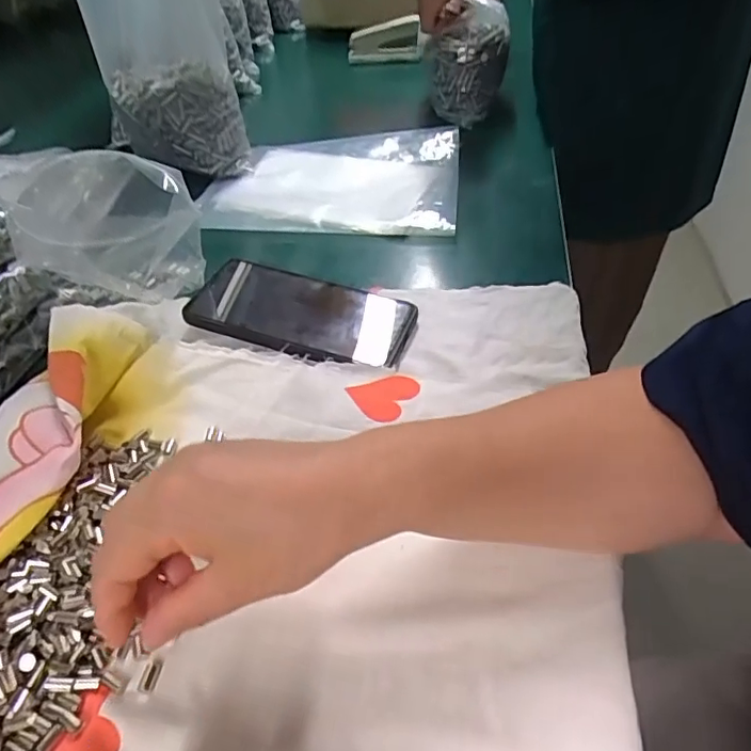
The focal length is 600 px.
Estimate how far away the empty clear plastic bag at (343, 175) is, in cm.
60.8
